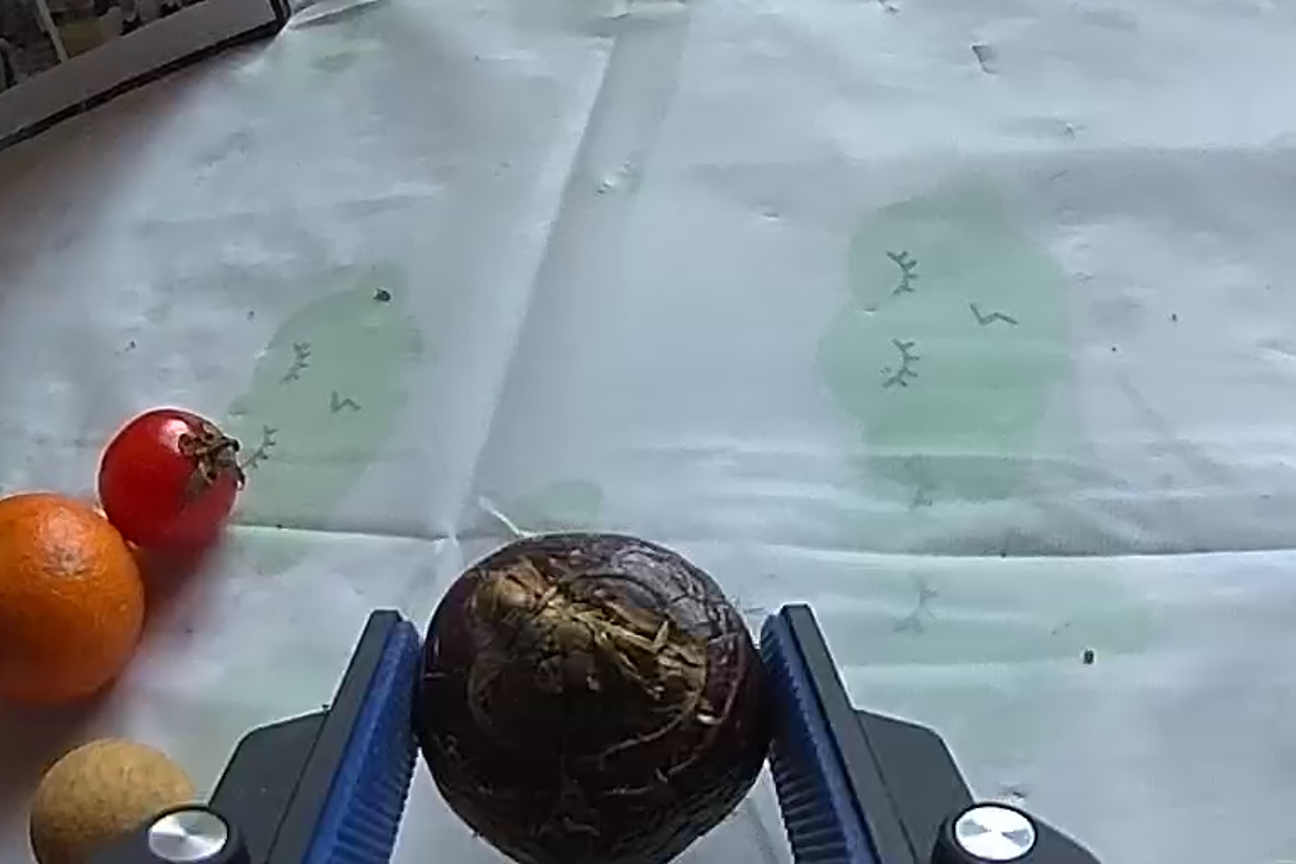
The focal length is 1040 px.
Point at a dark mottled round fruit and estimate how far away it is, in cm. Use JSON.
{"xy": [595, 717], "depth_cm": 10.4}
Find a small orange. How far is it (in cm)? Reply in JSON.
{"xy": [39, 580], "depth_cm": 15.6}
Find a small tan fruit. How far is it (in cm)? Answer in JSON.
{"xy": [114, 786], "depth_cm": 13.4}
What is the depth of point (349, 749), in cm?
9.3
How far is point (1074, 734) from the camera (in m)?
0.125
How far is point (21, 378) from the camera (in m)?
0.238
